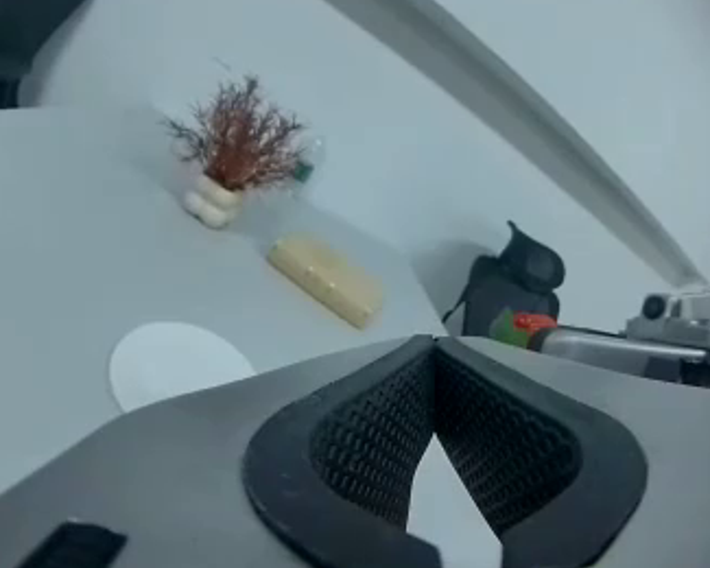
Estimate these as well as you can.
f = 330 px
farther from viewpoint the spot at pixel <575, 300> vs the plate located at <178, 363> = the spot at pixel <575, 300>
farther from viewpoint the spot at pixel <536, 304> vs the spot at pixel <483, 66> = the spot at pixel <536, 304>
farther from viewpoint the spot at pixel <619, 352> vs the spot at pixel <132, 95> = the spot at pixel <132, 95>
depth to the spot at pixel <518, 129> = 100.6 cm
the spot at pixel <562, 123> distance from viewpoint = 88.9 cm
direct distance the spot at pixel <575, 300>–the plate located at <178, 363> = 163.4 cm
